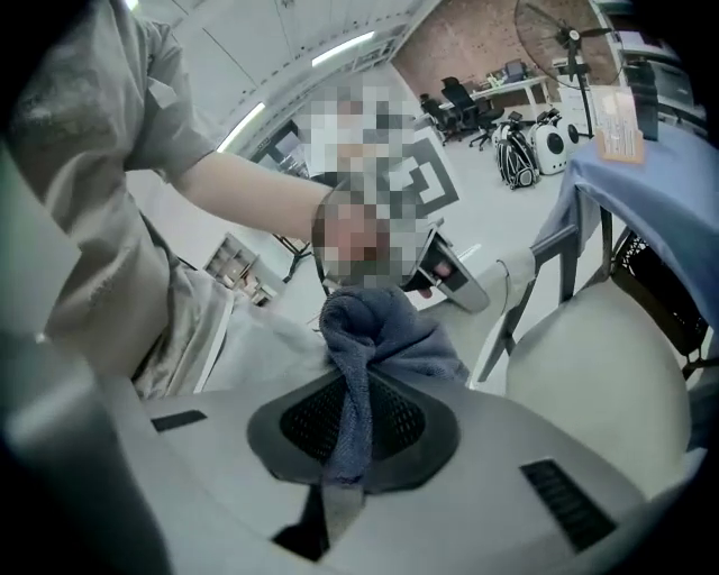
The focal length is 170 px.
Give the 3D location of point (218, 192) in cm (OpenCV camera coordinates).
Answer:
(-18.8, -12.0, 17.2)

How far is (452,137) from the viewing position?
9.270 feet

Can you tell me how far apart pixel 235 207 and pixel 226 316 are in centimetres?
15.9

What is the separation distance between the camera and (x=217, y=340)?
0.620 feet

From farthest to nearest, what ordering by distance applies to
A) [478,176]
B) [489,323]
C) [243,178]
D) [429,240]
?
[478,176], [489,323], [243,178], [429,240]

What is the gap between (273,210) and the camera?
7.12 inches

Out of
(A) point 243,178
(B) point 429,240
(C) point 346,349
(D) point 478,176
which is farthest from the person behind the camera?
(D) point 478,176

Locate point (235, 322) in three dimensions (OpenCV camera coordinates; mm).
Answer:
(-188, 61, 221)

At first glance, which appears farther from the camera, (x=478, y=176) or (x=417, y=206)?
(x=478, y=176)

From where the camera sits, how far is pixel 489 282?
0.189 m

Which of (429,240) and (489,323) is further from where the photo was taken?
(489,323)

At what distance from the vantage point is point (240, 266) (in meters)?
2.520

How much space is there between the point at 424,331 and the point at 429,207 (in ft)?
0.301

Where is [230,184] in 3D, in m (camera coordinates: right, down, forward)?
(-0.164, -0.125, 0.168)

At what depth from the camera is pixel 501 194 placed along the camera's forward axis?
3.723ft

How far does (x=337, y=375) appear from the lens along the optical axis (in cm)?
9.0

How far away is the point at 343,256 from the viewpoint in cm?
14.8

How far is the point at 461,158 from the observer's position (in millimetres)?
2021

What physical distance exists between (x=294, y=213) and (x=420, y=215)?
0.136 metres

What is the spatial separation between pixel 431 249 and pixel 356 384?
0.400ft

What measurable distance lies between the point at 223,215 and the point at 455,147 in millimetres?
3848

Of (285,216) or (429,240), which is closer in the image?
(429,240)

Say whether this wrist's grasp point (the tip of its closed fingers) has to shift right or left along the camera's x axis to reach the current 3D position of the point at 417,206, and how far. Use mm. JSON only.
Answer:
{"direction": "right", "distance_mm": 49}

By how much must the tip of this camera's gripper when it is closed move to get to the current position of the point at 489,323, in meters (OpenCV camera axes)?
(0.189, 0.005, 0.096)

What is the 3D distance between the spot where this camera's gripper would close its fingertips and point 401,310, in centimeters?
5.1

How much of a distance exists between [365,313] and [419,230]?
0.239 ft
